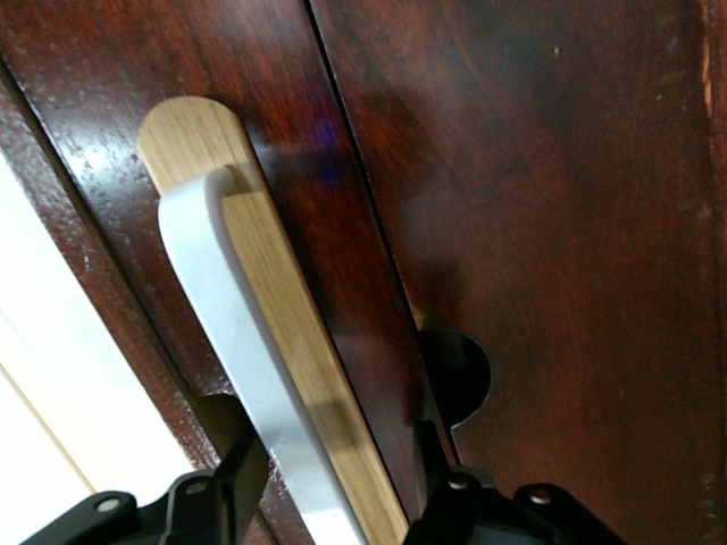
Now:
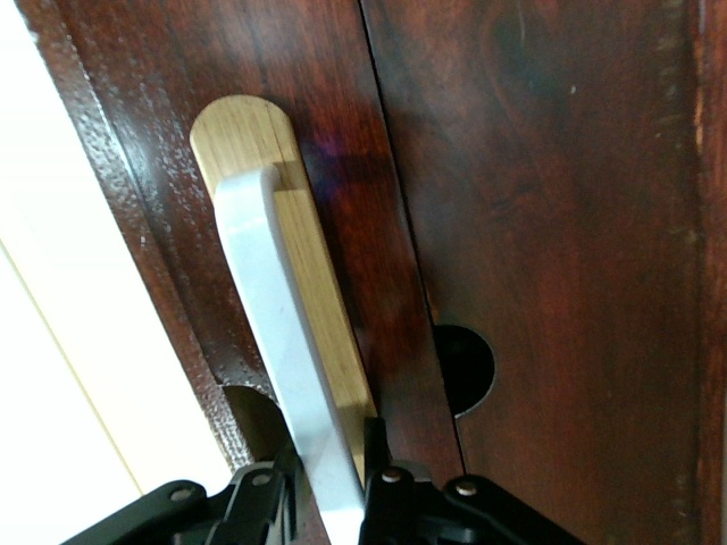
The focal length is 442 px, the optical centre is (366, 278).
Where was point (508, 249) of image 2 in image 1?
[495, 240]
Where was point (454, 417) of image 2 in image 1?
[450, 428]
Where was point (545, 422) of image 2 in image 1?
[552, 428]
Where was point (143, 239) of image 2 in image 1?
[86, 258]
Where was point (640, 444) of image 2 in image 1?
[659, 444]
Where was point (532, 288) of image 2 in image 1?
[525, 283]
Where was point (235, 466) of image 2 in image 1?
hidden
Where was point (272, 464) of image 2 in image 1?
on the gripper
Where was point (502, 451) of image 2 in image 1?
[506, 461]
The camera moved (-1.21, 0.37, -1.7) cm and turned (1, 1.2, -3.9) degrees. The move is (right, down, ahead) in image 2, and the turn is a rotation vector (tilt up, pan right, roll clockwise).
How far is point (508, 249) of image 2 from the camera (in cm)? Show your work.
Same point in image 1: (495, 240)
Lens distortion: small
Without the rotation = (495, 240) rotated by (-1, -1.2, 3.9) degrees = (487, 256)
Disparity in x = 487 − 508 = -21 px
Pixels from centre = 487 − 366 = 121 px
Depth = (focal length × move right − pixels from centre × move ahead) ÷ disparity = (442 × (-1.21) − 121 × (-1.7)) ÷ (-21) = (-534.82 − (-205.7)) ÷ (-21) = -329.12 ÷ (-21) = 15.7 cm
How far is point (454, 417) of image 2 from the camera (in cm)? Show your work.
Same point in image 1: (450, 428)
Lens distortion: small
Without the rotation = (450, 428) rotated by (-1, -1.2, 3.9) degrees = (430, 441)
Disparity in x = 430 − 454 = -24 px
Pixels from centre = 430 − 366 = 64 px
Depth = (focal length × move right − pixels from centre × move ahead) ÷ disparity = (442 × (-1.21) − 64 × (-1.7)) ÷ (-24) = (-534.82 − (-108.8)) ÷ (-24) = -426.02 ÷ (-24) = 17.8 cm
